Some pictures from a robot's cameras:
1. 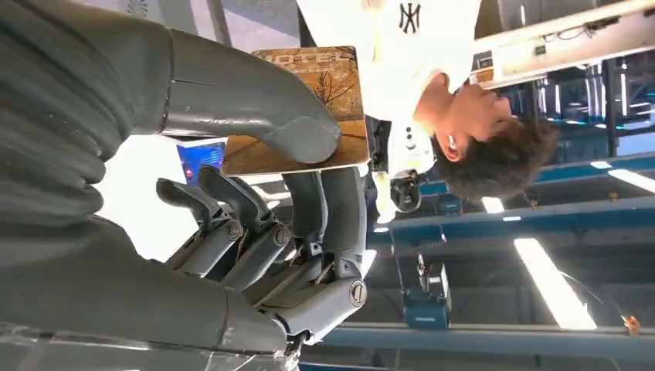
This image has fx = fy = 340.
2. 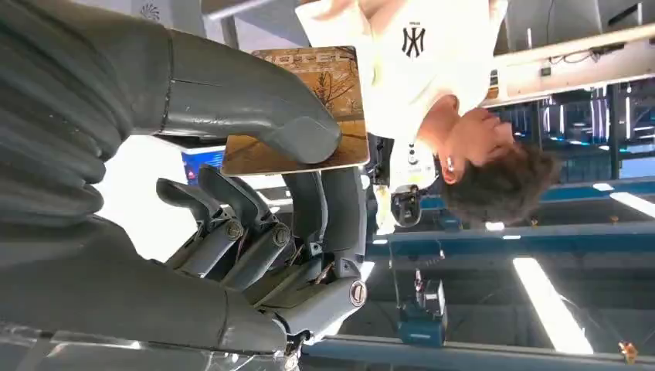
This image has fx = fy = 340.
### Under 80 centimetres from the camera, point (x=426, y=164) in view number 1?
No.

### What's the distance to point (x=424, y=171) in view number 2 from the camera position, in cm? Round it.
192

